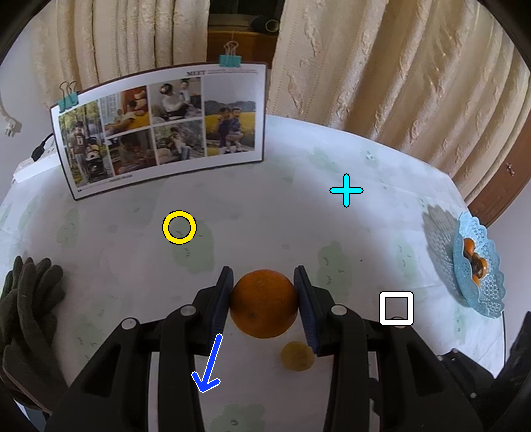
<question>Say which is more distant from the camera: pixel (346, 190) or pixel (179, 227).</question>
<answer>pixel (346, 190)</answer>
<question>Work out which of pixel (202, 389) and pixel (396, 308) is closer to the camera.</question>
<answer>pixel (202, 389)</answer>
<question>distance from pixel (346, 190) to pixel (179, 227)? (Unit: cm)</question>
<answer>about 23.1 cm</answer>
